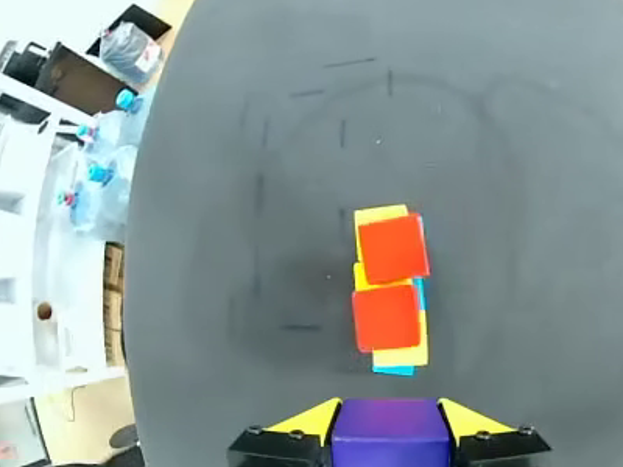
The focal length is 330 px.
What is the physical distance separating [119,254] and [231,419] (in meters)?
1.438

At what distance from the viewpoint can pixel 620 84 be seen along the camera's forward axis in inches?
8.26

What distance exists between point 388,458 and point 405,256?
99 mm

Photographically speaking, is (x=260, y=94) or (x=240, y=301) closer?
(x=240, y=301)

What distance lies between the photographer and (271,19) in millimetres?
380

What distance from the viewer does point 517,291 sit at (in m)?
0.224

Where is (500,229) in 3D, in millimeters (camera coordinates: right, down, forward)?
(154, -7, 238)

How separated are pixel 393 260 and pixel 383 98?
0.207m

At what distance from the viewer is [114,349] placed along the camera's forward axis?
139.1 centimetres

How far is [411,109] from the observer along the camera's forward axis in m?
0.285

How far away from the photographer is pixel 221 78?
38.2 centimetres

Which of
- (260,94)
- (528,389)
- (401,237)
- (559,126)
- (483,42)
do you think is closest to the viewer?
(401,237)

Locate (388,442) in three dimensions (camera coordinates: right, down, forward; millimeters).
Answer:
(17, 52, 69)

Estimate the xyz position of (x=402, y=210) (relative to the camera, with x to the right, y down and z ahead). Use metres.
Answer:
(0.052, -0.014, 0.185)

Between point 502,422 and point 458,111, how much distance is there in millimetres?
285

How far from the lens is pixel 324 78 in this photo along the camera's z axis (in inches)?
12.81

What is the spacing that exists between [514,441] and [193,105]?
45.1 cm

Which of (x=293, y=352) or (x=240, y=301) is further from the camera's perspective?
(x=240, y=301)

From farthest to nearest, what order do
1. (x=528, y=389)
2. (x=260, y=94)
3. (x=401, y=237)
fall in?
(x=260, y=94)
(x=528, y=389)
(x=401, y=237)

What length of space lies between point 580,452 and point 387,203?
0.982 ft

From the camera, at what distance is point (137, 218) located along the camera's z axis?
1.280 feet

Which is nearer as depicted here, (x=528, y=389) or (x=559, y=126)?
(x=528, y=389)

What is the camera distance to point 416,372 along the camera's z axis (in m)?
0.243
